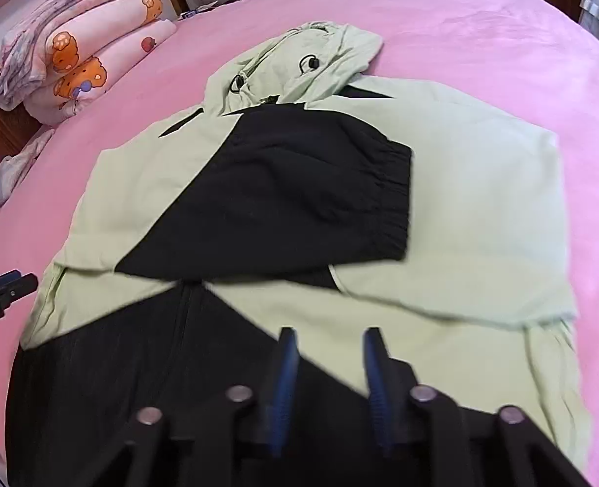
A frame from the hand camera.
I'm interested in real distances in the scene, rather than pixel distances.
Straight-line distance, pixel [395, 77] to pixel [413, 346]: 316 millimetres.
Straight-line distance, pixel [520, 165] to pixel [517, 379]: 173 millimetres.
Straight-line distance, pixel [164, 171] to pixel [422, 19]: 567 millimetres.
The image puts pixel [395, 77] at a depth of 320 millimetres.
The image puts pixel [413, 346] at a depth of 161 millimetres.
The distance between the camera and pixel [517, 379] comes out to 127 millimetres.
